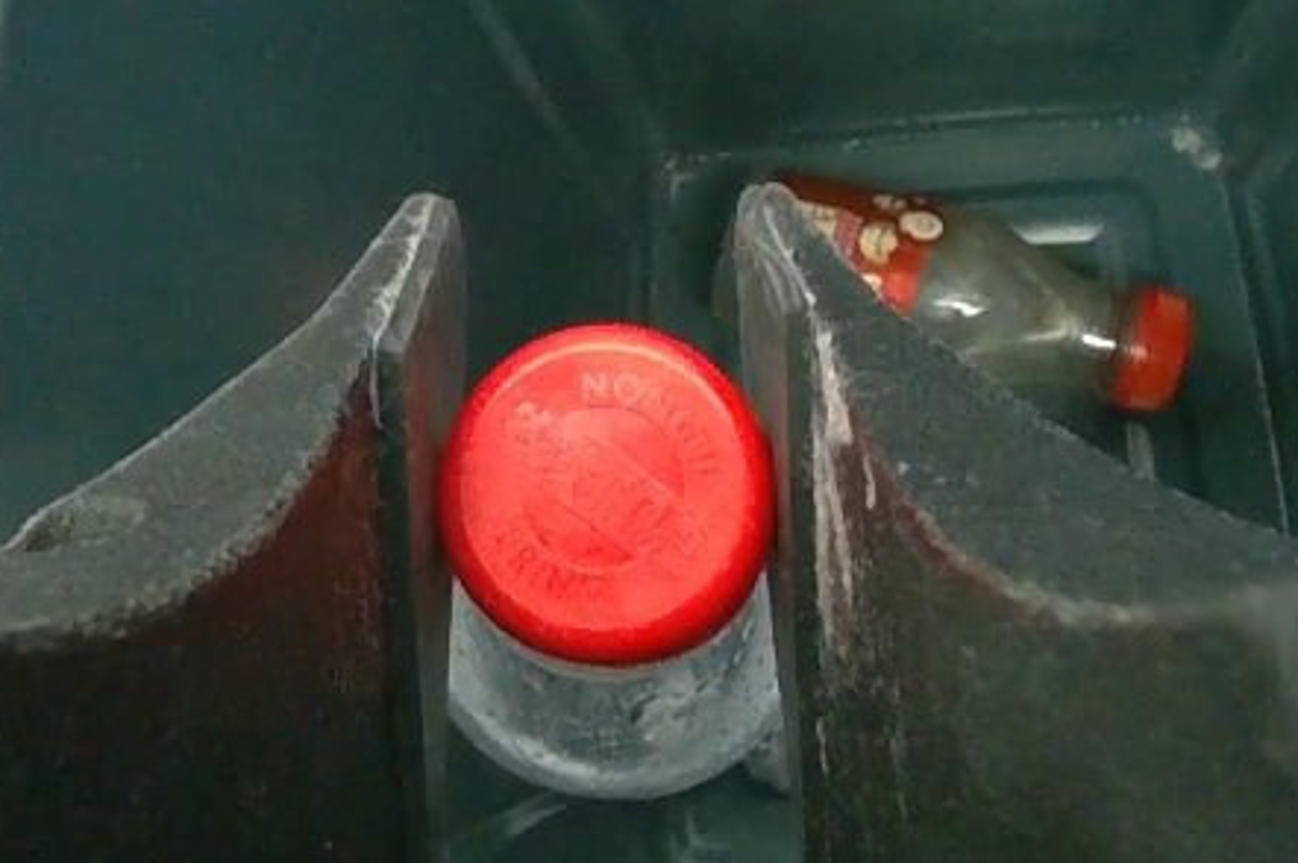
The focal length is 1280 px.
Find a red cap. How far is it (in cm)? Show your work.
Location: (606, 491)
Edge pixels: (606, 324), (606, 664)
Size in pixels = 664 - 324 = 340 px
Actual size ≈ 3.2 cm
Depth = focal length * actual size / size in pixels = 1280 * 3.2 / 340 = 12.0 cm
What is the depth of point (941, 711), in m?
0.066
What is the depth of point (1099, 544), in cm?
6.9
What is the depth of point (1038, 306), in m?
0.319
